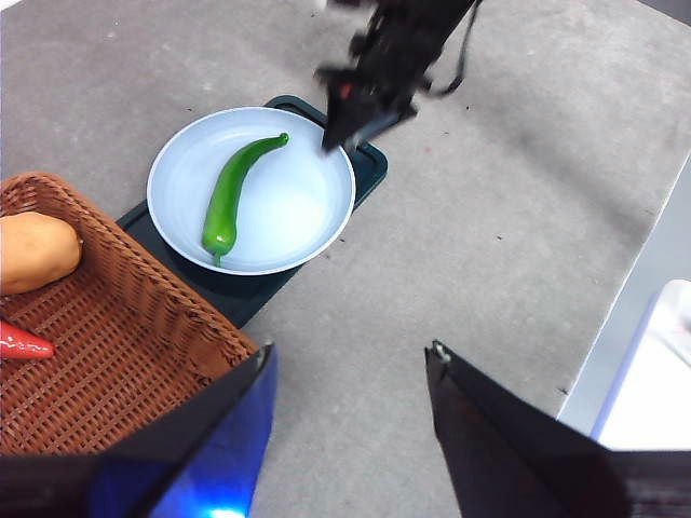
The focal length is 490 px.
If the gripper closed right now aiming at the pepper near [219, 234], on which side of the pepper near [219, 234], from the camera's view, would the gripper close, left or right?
right
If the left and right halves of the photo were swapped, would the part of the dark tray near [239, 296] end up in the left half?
no
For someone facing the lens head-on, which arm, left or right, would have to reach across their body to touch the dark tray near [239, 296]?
left
